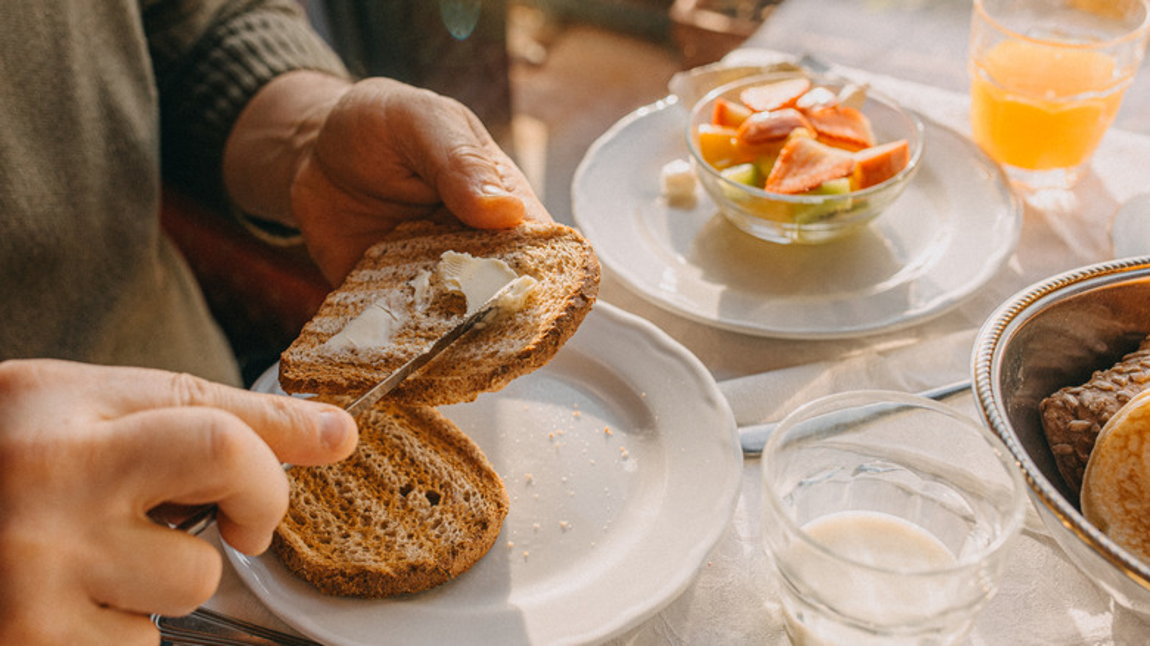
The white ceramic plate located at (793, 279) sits 546 millimeters from the camera.
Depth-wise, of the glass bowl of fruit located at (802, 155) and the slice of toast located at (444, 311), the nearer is the slice of toast.
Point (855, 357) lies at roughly 512 millimeters from the camera.
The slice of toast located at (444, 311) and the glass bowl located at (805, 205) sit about 176 millimeters from each other.
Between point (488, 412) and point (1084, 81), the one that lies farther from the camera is point (1084, 81).
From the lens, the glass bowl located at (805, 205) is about 534 millimeters away.
